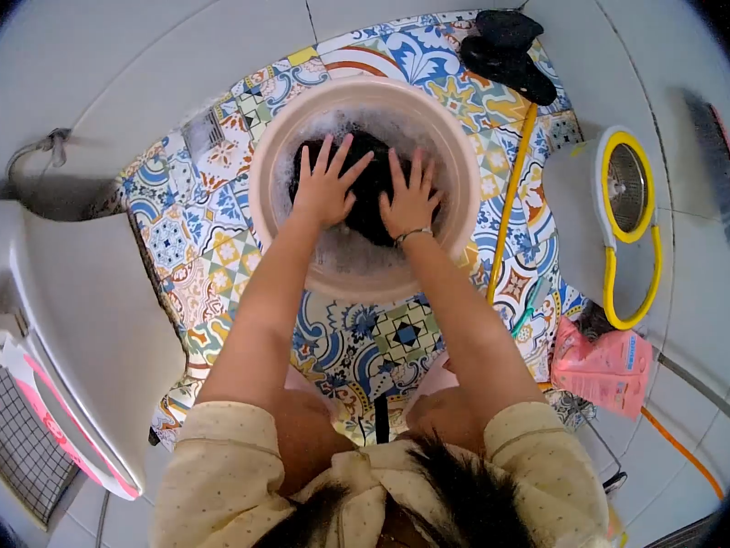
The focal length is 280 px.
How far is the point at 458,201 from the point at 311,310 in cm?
40.0

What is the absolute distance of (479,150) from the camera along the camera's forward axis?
0.56 meters

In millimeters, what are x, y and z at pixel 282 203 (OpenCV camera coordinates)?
(-149, -129, 485)

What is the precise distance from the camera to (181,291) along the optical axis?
61.9 centimetres

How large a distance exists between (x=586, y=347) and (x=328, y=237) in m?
0.76

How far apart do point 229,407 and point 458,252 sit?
1.393 ft

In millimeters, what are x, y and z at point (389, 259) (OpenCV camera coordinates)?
(47, -27, 526)

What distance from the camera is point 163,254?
0.59 meters

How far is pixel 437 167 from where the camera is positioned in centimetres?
49.0

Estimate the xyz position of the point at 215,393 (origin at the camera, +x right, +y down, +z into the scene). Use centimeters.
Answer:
(-13.7, 11.0, 21.5)

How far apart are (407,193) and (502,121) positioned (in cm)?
35.3

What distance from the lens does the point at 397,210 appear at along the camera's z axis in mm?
456

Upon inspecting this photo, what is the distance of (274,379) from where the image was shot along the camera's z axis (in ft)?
0.82

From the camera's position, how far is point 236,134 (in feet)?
1.75

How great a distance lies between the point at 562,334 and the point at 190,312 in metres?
1.03

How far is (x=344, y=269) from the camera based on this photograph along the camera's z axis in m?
0.53

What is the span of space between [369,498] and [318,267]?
0.41m

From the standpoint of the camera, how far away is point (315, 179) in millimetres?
448
